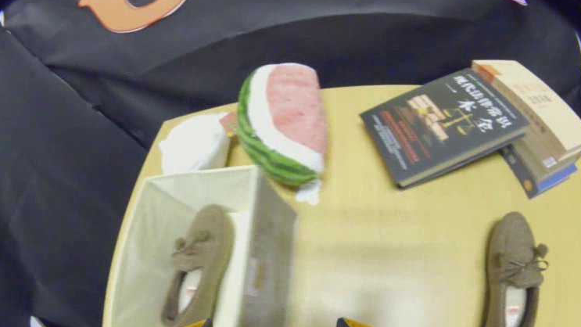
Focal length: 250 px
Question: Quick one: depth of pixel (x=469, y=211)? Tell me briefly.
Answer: The camera sees pixel (x=469, y=211) at a depth of 33.1 centimetres.

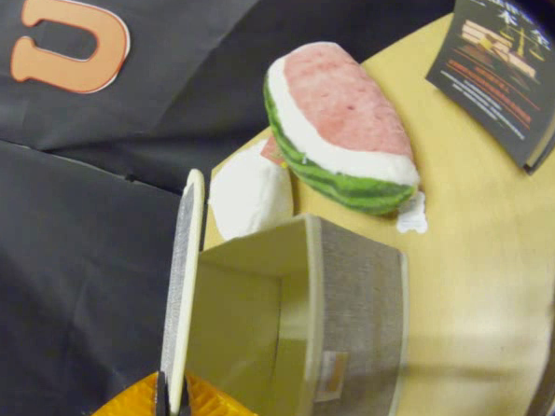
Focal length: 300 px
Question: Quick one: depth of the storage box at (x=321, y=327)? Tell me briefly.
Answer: The camera sees the storage box at (x=321, y=327) at a depth of 17.6 centimetres.

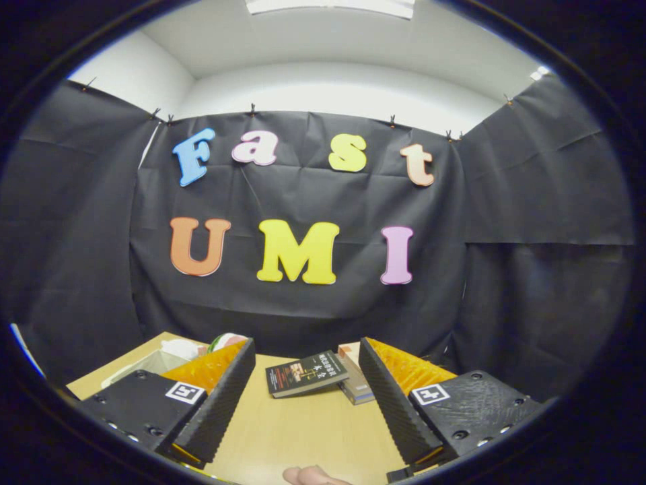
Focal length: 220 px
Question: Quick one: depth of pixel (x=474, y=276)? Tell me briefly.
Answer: The camera sees pixel (x=474, y=276) at a depth of 89.2 centimetres.

